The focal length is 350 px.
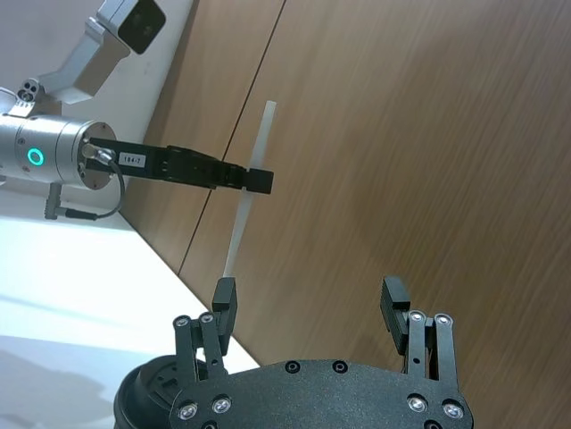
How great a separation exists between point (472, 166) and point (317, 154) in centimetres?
22.1

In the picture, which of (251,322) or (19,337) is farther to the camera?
(251,322)

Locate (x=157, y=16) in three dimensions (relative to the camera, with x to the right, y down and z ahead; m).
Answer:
(-0.128, -0.197, 0.349)

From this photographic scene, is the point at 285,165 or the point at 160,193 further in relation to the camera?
the point at 160,193

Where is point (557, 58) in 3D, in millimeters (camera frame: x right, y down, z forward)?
(269, -154, 346)

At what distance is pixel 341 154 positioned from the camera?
0.506 meters

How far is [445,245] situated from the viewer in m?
0.394

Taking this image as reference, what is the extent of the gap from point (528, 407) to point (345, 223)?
27.3 cm

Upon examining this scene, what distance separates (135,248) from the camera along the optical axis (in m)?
0.786

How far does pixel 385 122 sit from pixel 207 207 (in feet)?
1.287

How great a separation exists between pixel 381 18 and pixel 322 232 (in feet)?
1.021

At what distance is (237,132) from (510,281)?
0.505 meters

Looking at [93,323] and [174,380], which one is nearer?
[174,380]

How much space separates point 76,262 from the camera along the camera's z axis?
61.3 cm

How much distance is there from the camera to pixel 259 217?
0.603 metres

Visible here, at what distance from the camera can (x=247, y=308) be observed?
586 mm

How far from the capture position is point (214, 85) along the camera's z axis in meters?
0.748

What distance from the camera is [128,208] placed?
0.950 meters

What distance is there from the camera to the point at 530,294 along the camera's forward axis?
0.335 meters

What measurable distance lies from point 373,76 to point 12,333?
0.549 metres

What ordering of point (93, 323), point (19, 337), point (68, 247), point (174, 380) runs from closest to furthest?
point (174, 380)
point (19, 337)
point (93, 323)
point (68, 247)

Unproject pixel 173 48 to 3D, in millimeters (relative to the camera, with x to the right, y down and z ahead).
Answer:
(-285, -419, 888)

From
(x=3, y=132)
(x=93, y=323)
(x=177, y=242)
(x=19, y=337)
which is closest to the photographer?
(x=3, y=132)
